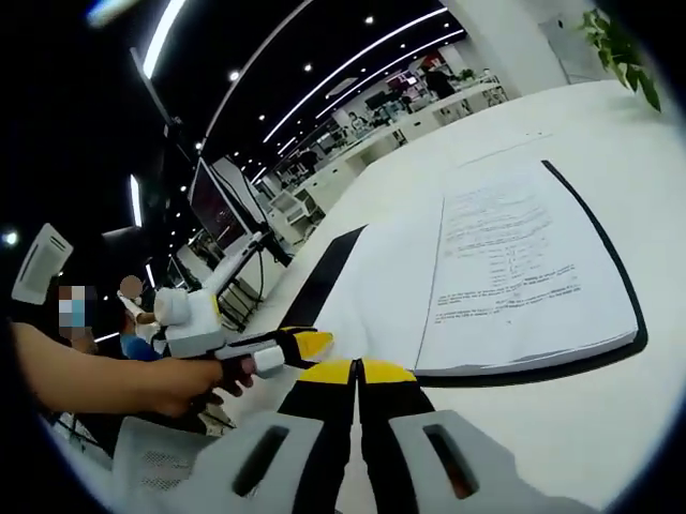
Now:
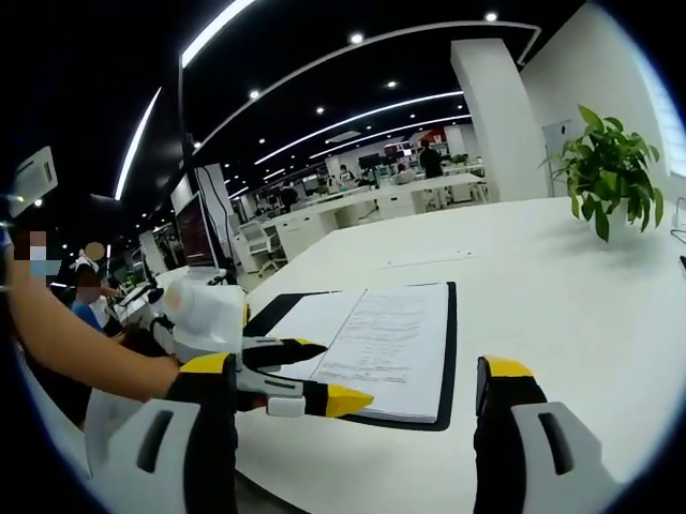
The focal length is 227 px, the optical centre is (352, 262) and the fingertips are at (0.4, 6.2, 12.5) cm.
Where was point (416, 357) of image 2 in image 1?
[572, 247]
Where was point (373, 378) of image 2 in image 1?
[530, 299]
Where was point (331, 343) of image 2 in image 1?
[435, 267]
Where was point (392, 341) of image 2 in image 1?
[524, 237]
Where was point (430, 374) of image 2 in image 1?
[603, 265]
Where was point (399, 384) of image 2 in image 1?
[574, 295]
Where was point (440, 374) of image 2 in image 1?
[611, 262]
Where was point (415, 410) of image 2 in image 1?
[614, 327]
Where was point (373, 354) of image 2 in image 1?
[508, 264]
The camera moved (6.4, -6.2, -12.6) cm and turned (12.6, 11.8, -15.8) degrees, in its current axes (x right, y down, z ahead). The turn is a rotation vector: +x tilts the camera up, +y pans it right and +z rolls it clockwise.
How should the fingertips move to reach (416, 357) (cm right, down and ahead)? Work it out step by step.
Same point in image 1: (572, 247)
Lens distortion: too large to triangulate
Depth by eye ≈ 28.0 cm
Right of the camera ≈ 8.7 cm
Down from the camera ≈ 12.9 cm
From the fingertips = (right, down, depth) − fingertips = (8.7, 12.9, 28.0) − (0.4, 6.2, 12.5) = (8.3, 6.7, 15.5) cm
If I closed now, would that point be between the fingertips? no
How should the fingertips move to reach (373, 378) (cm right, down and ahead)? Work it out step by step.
Same point in image 1: (530, 299)
Lens distortion: too large to triangulate
Depth by eye ≈ 26.7 cm
Right of the camera ≈ 2.8 cm
Down from the camera ≈ 15.1 cm
From the fingertips = (right, down, depth) − fingertips = (2.8, 15.1, 26.7) − (0.4, 6.2, 12.5) = (2.4, 8.9, 14.2) cm
If I closed now, would that point be between the fingertips? no
